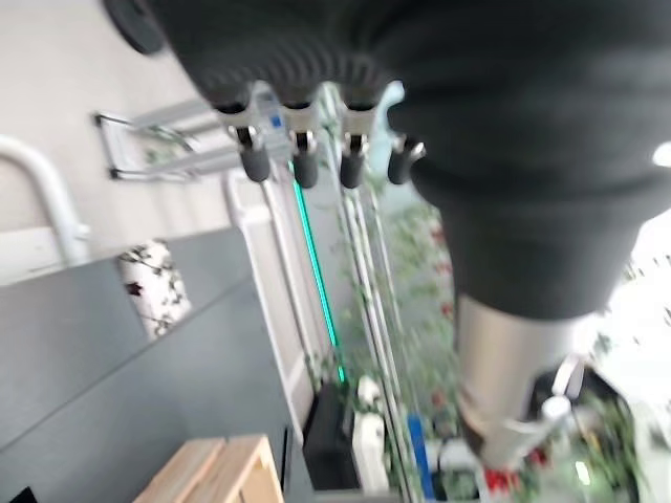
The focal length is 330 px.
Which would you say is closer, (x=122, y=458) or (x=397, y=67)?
(x=397, y=67)

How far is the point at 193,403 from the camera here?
53.2 centimetres

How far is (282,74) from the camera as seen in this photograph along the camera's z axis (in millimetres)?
82

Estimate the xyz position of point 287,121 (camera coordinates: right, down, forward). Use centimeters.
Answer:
(-2.5, -6.7, 14.7)

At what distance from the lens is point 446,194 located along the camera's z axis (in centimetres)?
6.8

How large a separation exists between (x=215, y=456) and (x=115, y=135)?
1.06 meters

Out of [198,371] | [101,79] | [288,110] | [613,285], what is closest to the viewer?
[613,285]

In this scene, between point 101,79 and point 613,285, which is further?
point 101,79

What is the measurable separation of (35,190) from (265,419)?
30.42 inches

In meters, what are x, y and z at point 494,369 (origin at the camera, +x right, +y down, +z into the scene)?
(0.041, 0.027, 0.089)

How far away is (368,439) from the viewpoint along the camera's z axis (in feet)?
5.60

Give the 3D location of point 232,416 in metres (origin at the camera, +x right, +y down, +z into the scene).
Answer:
(-0.212, 0.279, 0.631)

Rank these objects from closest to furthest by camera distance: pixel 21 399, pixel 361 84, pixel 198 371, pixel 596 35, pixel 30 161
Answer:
pixel 596 35, pixel 361 84, pixel 21 399, pixel 198 371, pixel 30 161

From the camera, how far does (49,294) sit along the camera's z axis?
1.135 ft

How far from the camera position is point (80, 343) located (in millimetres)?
368

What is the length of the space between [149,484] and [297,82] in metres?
0.53

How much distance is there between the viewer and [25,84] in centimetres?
83.3

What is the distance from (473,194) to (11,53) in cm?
125.9

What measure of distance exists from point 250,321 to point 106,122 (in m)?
0.82

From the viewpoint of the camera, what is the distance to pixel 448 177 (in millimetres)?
67

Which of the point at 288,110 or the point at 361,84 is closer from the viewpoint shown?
the point at 361,84

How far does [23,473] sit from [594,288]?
442 millimetres

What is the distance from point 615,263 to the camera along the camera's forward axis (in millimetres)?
65
